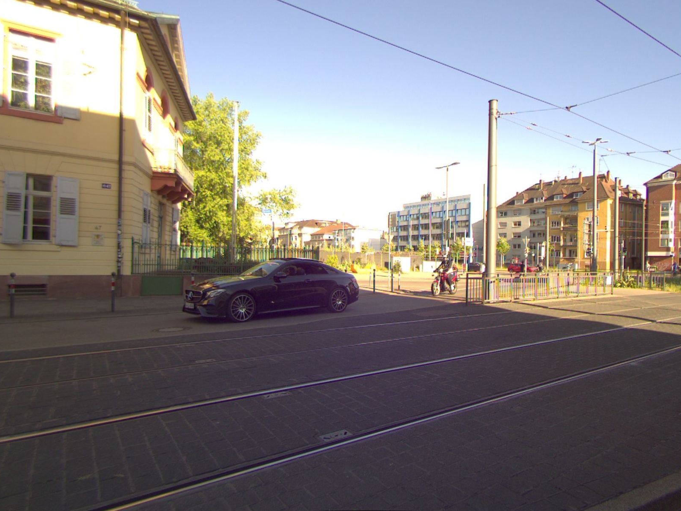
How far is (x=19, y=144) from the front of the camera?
1304 centimetres

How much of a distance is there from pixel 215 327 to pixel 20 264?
8.50 metres

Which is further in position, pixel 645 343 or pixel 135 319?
pixel 135 319

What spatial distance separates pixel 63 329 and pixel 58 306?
12.0 feet

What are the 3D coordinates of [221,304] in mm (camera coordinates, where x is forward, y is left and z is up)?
(9776, 2686, -1081)

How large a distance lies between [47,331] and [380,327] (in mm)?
6250

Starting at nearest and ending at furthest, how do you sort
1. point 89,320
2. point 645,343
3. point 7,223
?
point 645,343, point 89,320, point 7,223

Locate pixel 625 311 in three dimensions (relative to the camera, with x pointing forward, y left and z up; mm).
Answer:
(10470, -7456, -1416)

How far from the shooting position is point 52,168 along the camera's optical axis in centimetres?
1347

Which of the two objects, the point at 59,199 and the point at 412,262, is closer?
the point at 59,199

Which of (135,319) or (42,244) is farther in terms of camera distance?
(42,244)

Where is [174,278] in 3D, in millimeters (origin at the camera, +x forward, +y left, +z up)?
(15225, 5827, -790)

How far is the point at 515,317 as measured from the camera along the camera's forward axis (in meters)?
9.70

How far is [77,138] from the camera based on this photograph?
1374 cm

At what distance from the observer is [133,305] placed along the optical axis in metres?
11.8

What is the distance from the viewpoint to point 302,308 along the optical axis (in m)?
11.6

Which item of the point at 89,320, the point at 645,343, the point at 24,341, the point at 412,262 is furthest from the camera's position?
the point at 412,262

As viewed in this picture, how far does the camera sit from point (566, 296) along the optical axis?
47.9 ft

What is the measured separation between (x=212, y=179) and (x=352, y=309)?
44.5m

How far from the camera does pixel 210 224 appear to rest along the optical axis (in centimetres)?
6648

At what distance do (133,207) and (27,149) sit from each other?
318 cm

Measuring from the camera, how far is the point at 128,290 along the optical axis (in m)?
14.4

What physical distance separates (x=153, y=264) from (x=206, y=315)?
909 cm
